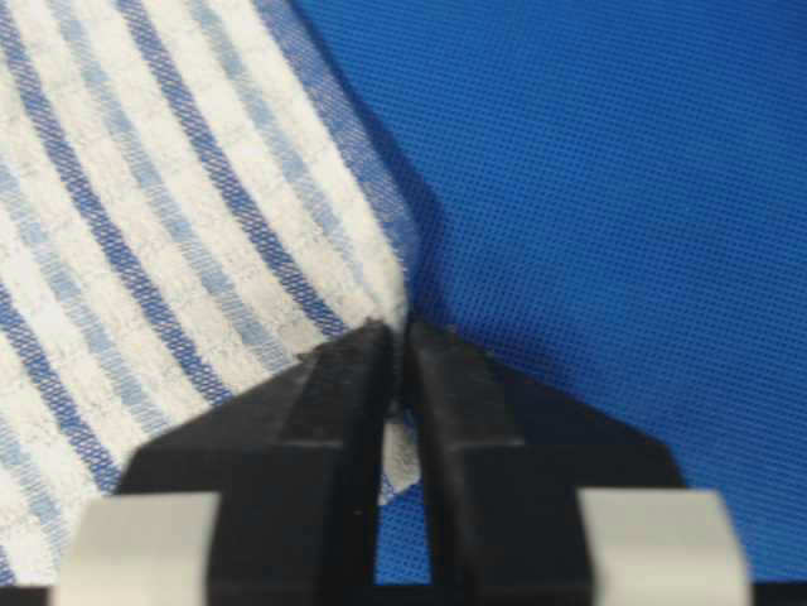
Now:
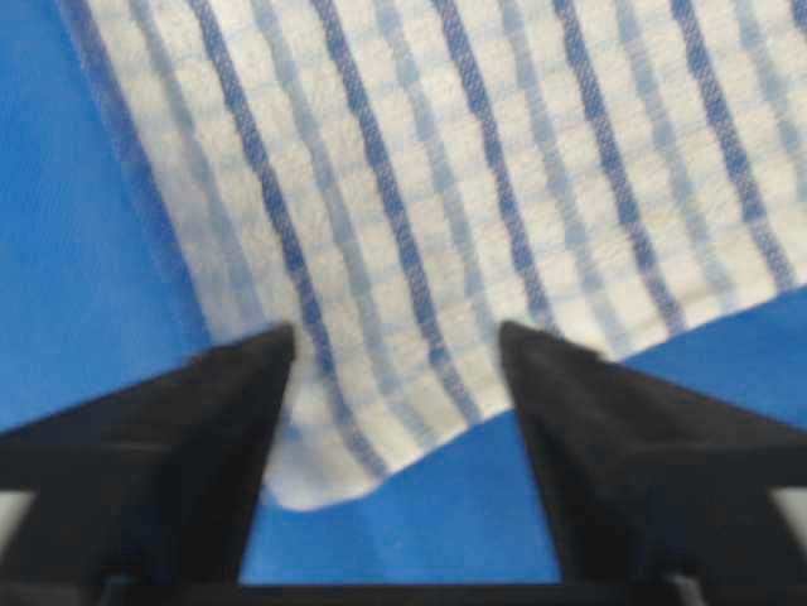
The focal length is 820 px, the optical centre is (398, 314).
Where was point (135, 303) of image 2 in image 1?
out of view
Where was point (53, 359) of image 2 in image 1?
out of view
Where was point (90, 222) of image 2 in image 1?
out of view
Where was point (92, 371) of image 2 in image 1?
out of view
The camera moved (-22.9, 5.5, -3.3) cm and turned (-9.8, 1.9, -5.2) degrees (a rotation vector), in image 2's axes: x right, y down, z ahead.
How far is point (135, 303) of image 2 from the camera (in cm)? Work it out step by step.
In image 1: out of view, so can't triangulate
Estimated depth ≈ 20.2 cm
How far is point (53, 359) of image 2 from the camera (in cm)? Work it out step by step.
In image 1: out of view, so can't triangulate
Estimated depth ≈ 20.4 cm
